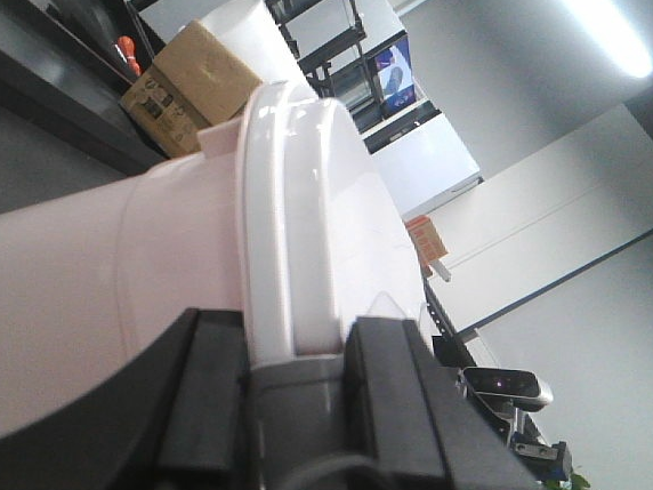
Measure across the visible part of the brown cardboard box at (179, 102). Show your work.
True span ~ 25.2 cm
Endpoints: (148, 133), (229, 53)
Span in pixels = sqrt((229 - 148)**2 + (133 - 53)**2) = 114 px
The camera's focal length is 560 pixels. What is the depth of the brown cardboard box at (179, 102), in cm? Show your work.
Distance = focal length * true span / span in pixels = 560 * 25.2 / 114 = 123.8 cm
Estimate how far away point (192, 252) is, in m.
0.147
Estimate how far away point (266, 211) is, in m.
0.120
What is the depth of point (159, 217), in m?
0.156
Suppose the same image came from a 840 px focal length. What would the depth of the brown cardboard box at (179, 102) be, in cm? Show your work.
Distance = focal length * true span / span in pixels = 840 * 25.2 / 114 = 185.7 cm
